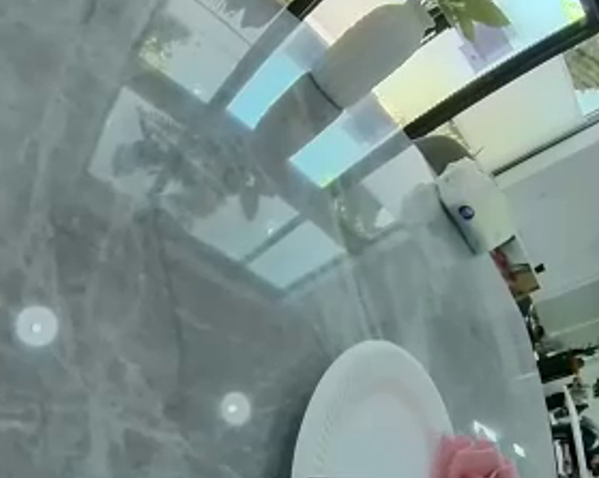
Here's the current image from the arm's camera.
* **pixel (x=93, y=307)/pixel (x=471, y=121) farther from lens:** Pixel (x=471, y=121)
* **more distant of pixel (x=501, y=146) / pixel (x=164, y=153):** Pixel (x=501, y=146)
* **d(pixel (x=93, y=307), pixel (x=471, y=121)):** 3662 mm
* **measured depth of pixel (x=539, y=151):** 3000 mm
